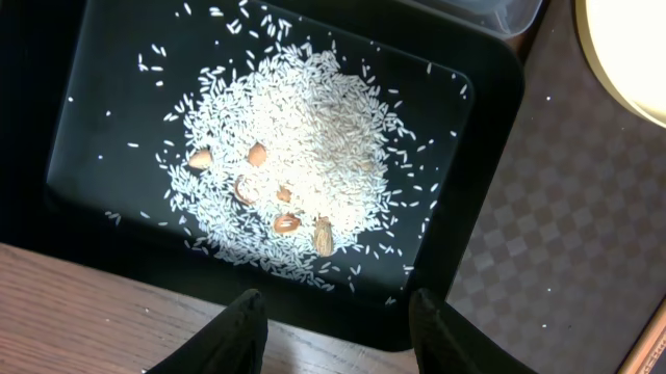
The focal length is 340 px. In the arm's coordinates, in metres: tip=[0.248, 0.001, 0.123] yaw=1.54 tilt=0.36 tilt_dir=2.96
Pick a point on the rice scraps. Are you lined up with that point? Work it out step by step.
Rice scraps: at (303, 147)
Going straight down, the gripper lands at: (322, 220)
Offset right in the picture ≈ -0.013 m
Offset up in the picture ≈ 0.048 m
Picture right, in the arm's axes = (cos(yaw), sin(yaw)) = (cos(1.54), sin(1.54)) = (0.031, 1.000)
Picture up, in the arm's axes = (-sin(yaw), cos(yaw)) = (-1.000, 0.031)
Move = offset right * picture right + offset up * picture up = -0.013 * (0.031, 1.000) + 0.048 * (-1.000, 0.031) = (-0.048, -0.012) m
New position = tip + move = (0.248, 0.001) + (-0.048, -0.012) = (0.200, -0.011) m
Distance to move = sqrt((-0.048)^2 + (-0.012)^2) = 0.049 m
Lined up (within 0.02 m)? 0.049 >= 0.02, so no
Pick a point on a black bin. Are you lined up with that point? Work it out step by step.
Black bin: at (95, 104)
Going straight down, the gripper lands at: (322, 220)
Offset right in the picture ≈ -0.144 m
Offset up in the picture ≈ 0.073 m
Picture right, in the arm's axes = (cos(yaw), sin(yaw)) = (cos(1.54), sin(1.54)) = (0.031, 1.000)
Picture up, in the arm's axes = (-sin(yaw), cos(yaw)) = (-1.000, 0.031)
Move = offset right * picture right + offset up * picture up = -0.144 * (0.031, 1.000) + 0.073 * (-1.000, 0.031) = (-0.077, -0.142) m
New position = tip + move = (0.248, 0.001) + (-0.077, -0.142) = (0.171, -0.141) m
Distance to move = sqrt((-0.077)^2 + (-0.142)^2) = 0.162 m
Lined up (within 0.02 m)? 0.162 >= 0.02, so no
